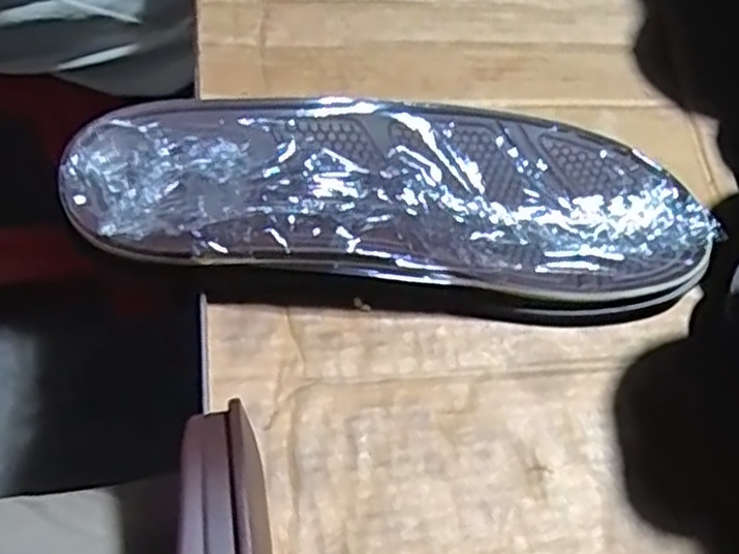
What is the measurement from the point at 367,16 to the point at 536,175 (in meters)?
0.128

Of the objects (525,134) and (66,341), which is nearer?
(525,134)

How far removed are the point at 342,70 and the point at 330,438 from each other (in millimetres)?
189

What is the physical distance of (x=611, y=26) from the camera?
1.449ft

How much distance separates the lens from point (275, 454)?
1.032 ft

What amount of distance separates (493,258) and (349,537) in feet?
0.424

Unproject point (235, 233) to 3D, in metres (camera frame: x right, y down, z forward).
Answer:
(-0.052, -0.017, 0.315)

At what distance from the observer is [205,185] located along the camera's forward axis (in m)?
0.331

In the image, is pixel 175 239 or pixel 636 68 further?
pixel 636 68

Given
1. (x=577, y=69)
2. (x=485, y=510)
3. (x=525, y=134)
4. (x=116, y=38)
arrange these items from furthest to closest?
(x=116, y=38)
(x=577, y=69)
(x=525, y=134)
(x=485, y=510)

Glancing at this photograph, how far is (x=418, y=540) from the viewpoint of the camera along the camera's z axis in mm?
300

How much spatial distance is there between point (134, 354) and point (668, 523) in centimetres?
93.0

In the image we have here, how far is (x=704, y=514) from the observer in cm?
31.4

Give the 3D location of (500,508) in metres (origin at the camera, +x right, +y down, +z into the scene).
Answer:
(0.051, 0.090, 0.310)

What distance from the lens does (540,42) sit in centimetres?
42.9

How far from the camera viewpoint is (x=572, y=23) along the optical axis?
438 millimetres

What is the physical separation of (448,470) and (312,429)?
56 mm

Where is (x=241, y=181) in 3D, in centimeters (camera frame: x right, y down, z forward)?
(-5.2, -3.9, 33.2)

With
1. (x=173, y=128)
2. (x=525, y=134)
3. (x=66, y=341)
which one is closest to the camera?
(x=173, y=128)

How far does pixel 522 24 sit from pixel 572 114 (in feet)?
0.196

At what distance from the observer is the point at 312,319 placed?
1.125 ft

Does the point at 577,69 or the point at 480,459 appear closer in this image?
the point at 480,459

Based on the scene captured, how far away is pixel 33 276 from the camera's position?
103.7 centimetres
